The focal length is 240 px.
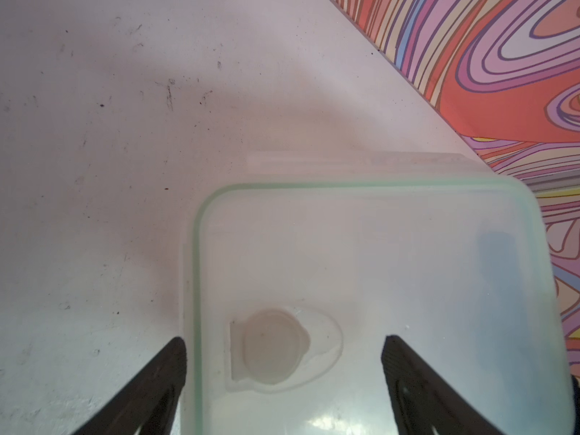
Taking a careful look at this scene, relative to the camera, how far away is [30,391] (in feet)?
0.39

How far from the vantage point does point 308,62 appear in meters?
0.26

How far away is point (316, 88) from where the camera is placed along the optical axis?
262mm

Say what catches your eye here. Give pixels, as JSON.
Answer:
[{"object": "round vent cap", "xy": [269, 346]}, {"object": "green-rimmed lid", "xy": [368, 263]}]

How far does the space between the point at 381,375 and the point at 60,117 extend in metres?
0.23

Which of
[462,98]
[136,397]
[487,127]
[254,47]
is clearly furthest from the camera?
[487,127]

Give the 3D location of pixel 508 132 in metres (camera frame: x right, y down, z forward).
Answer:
(0.461, -0.168, 0.522)

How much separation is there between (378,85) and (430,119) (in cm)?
14.5

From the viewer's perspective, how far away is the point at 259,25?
0.23m

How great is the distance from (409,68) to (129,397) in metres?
0.51

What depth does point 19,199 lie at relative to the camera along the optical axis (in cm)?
12.2

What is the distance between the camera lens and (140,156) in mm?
156

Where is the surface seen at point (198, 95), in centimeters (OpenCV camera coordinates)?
(-7.0, -8.8, 18.3)

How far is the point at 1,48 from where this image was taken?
0.12m

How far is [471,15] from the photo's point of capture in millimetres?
330

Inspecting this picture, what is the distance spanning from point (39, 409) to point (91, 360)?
0.03 meters

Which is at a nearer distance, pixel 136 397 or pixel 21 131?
pixel 136 397

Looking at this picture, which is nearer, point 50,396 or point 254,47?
point 50,396
